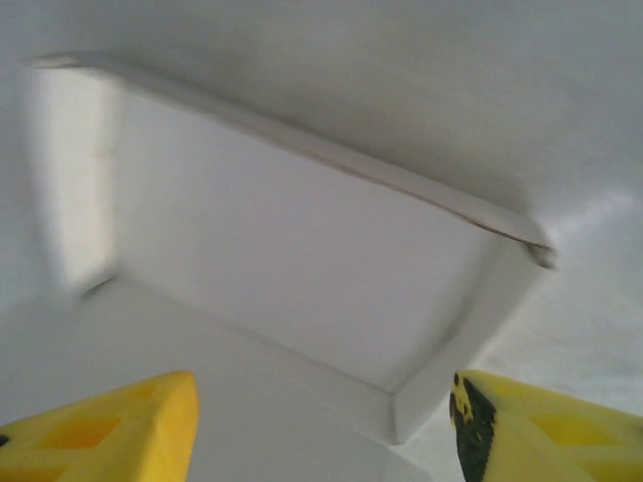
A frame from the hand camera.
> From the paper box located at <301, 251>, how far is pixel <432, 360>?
approx 9.0 cm
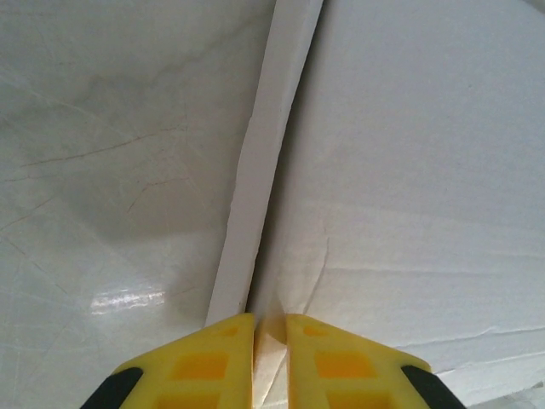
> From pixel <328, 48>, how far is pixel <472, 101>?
approx 6.2 cm
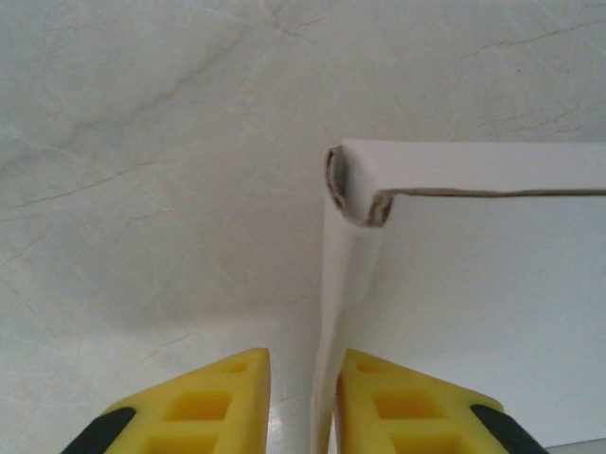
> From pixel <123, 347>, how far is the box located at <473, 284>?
approx 11.9 cm
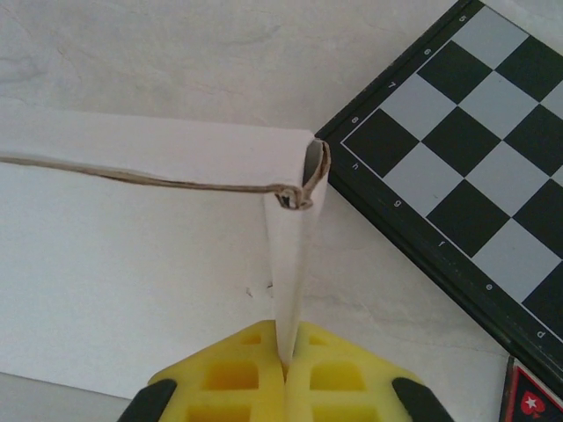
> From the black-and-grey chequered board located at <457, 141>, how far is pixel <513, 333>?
approx 13.3 cm
